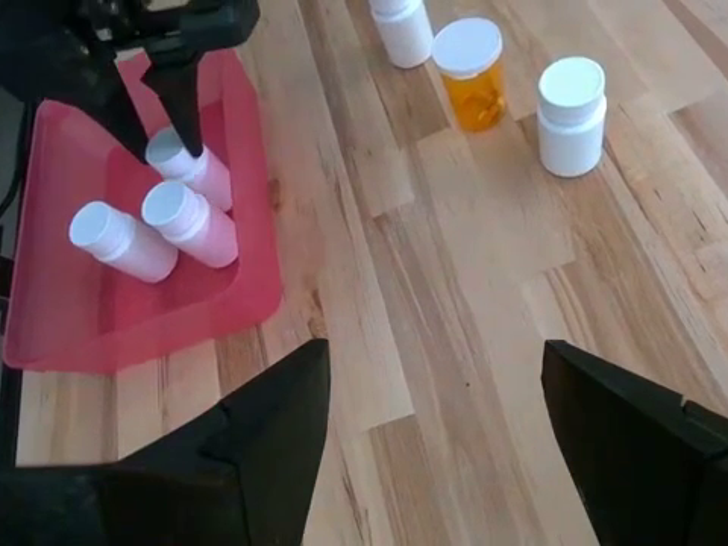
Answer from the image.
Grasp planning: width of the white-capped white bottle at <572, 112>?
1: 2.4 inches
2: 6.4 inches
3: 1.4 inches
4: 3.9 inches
3
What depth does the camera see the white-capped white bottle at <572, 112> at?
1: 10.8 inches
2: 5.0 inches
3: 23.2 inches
1
